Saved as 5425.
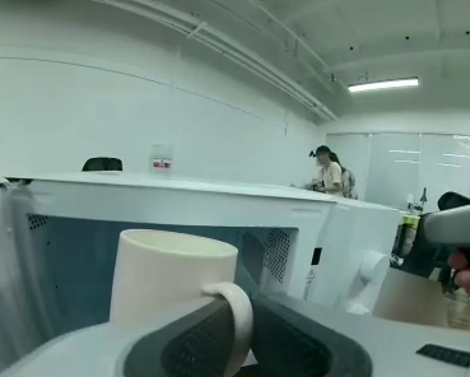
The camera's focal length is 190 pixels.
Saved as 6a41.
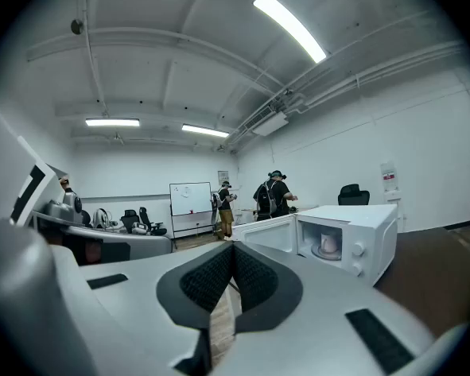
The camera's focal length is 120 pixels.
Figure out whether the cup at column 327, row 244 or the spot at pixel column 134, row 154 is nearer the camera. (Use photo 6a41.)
The cup at column 327, row 244
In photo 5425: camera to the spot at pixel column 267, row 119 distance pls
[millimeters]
Approximately 3447 millimetres
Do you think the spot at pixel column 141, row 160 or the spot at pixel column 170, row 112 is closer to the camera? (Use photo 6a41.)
The spot at pixel column 170, row 112
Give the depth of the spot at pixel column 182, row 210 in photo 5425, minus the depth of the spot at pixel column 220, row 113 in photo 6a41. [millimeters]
-2806 millimetres
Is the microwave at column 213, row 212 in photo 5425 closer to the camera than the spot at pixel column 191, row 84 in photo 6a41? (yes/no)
Yes
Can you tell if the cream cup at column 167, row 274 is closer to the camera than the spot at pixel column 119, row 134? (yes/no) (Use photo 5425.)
Yes
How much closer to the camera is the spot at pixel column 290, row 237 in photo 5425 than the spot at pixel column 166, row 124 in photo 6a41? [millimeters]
2601 millimetres
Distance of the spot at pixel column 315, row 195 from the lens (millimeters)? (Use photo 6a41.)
Approximately 2431 millimetres
